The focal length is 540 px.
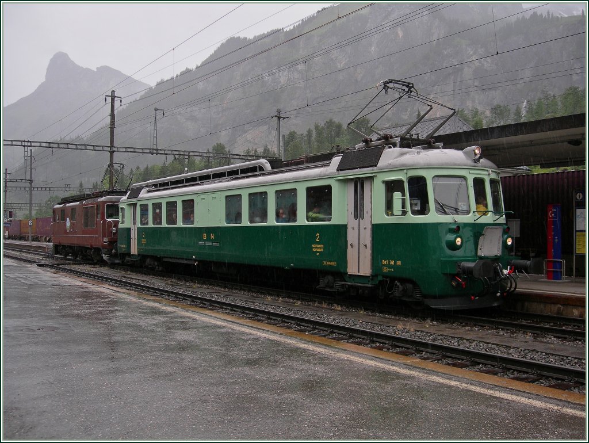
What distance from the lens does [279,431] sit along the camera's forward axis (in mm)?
4547

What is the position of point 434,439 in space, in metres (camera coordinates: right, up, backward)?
(1.15, -1.79, -4.40)

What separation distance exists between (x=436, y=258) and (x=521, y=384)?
12.9ft

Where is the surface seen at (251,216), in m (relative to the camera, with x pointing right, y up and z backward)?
(-1.14, 0.15, -14.27)

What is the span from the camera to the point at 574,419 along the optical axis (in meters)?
4.93

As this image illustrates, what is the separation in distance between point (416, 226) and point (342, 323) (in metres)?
2.29

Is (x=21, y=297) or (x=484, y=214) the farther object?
(x=21, y=297)

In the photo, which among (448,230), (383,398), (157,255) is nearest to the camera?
(383,398)

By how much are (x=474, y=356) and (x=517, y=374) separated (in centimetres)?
65

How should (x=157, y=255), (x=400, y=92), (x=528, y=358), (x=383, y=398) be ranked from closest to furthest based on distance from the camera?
(x=383, y=398) → (x=528, y=358) → (x=400, y=92) → (x=157, y=255)

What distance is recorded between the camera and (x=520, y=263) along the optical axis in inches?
398

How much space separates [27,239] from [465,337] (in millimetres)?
70032

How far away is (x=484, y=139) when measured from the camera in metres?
12.8

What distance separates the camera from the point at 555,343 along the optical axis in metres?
8.53

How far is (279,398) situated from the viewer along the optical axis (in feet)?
17.8

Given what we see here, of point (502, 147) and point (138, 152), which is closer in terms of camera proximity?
point (502, 147)

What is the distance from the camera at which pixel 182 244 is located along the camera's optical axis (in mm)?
17719

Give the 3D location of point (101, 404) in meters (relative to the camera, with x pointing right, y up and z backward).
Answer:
(-1.86, -1.76, -5.16)

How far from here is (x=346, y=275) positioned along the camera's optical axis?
1156 cm

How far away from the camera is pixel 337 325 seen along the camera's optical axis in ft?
29.6

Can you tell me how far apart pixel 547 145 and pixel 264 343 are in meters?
9.31

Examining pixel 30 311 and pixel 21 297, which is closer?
pixel 30 311

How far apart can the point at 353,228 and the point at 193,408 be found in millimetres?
6770
